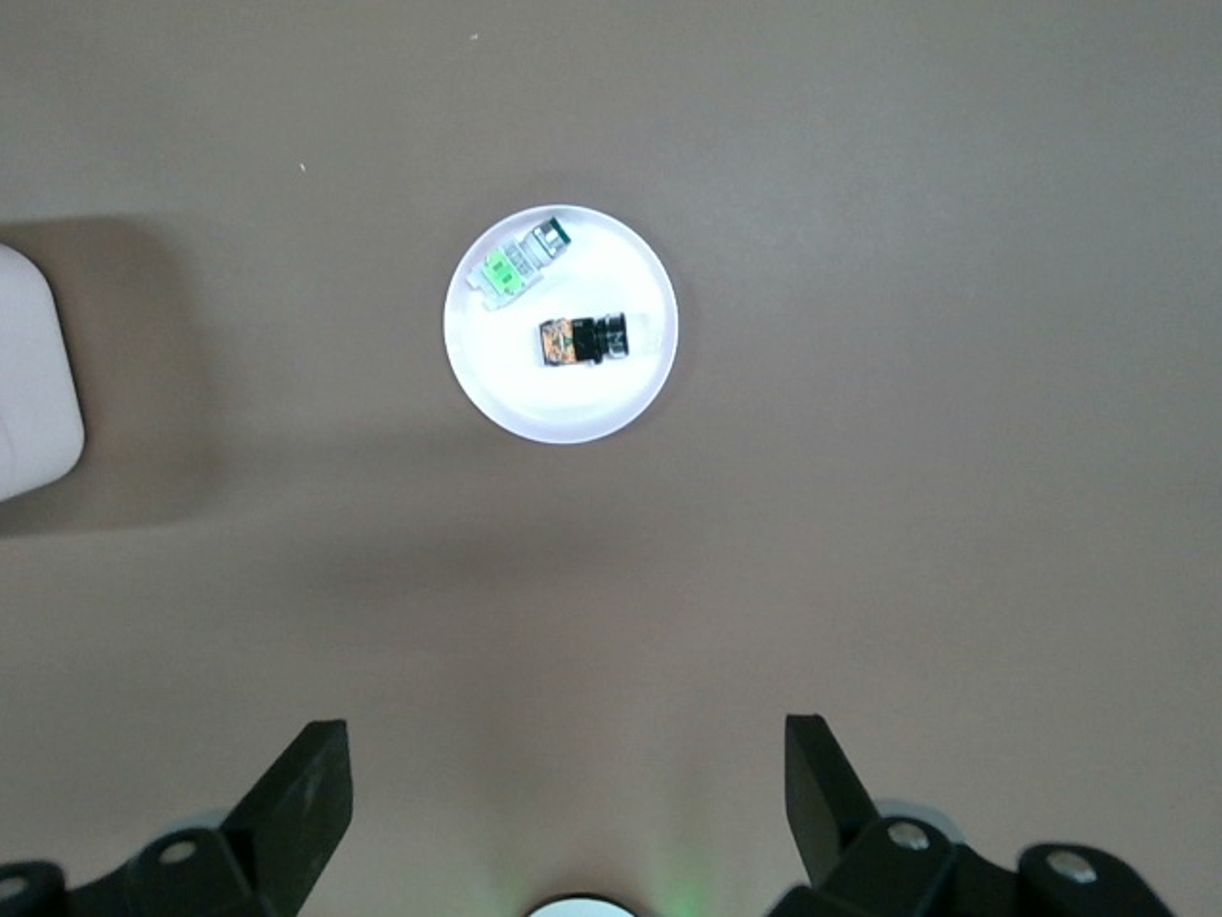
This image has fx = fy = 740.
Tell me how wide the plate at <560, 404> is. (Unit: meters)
0.185 m.

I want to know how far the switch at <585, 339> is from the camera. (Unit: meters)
0.572 m.

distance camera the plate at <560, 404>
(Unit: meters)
0.605 m.

